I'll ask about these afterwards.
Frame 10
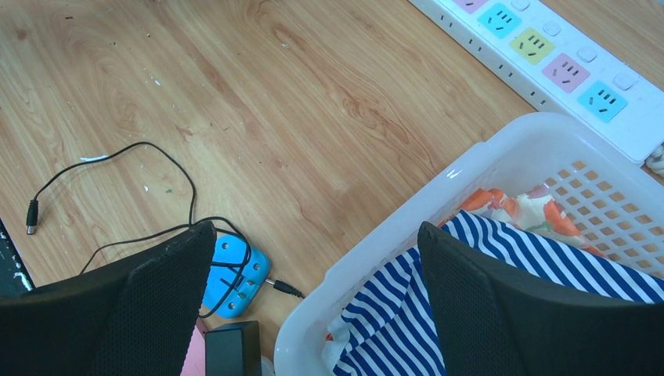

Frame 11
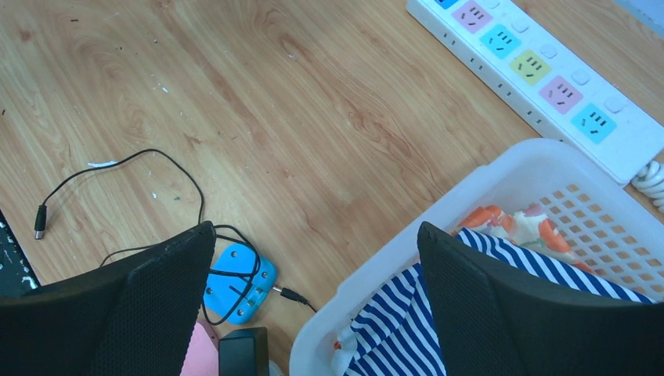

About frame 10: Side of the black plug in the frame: left.
